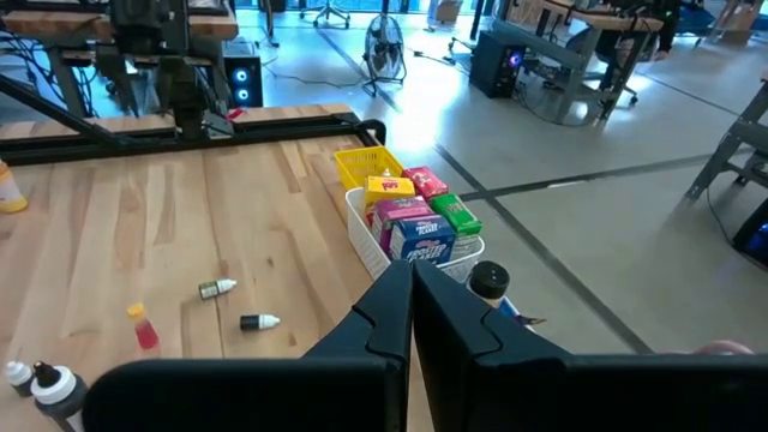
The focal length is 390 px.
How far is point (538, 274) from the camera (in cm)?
184.5
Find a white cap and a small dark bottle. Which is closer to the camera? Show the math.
White cap: pixel (19, 370), depth ≈ 38.9 cm
Small dark bottle: pixel (489, 280), depth ≈ 46.0 cm
Depths: 38.9 < 46.0
Answer: white cap
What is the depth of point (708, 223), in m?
2.337
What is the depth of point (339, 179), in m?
0.787
